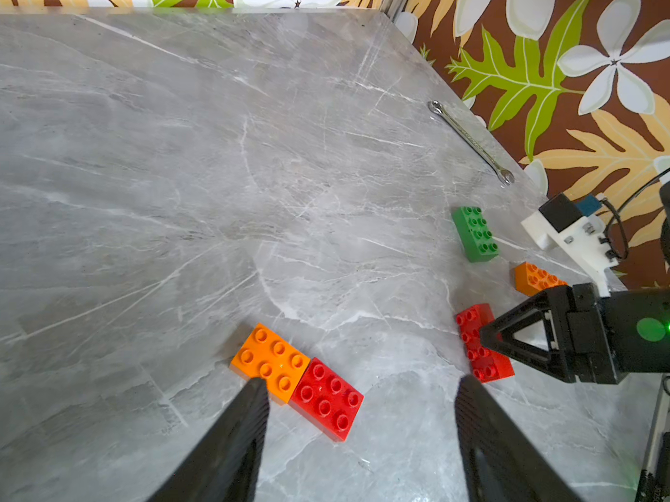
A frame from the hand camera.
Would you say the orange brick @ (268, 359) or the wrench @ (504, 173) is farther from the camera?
the wrench
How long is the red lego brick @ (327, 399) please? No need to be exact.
~0.05 m
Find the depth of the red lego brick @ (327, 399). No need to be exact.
~0.24 m
